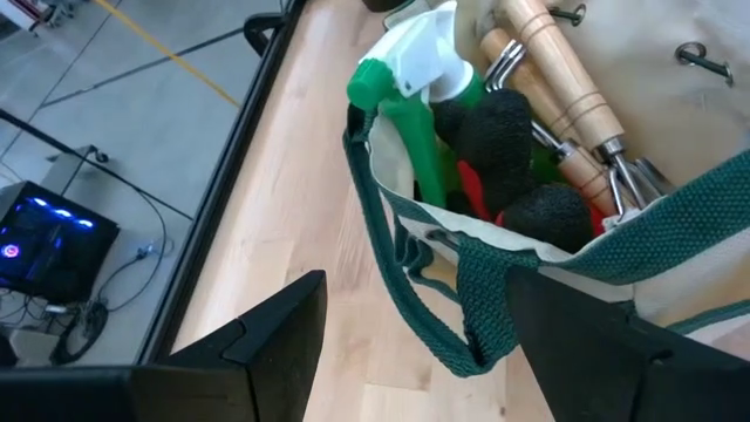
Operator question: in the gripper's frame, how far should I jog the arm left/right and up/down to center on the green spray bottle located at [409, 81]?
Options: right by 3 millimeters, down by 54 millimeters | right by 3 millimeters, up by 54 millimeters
right by 3 millimeters, up by 54 millimeters
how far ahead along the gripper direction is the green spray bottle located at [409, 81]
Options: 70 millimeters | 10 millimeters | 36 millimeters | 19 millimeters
70 millimeters
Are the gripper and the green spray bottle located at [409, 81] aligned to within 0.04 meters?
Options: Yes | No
No
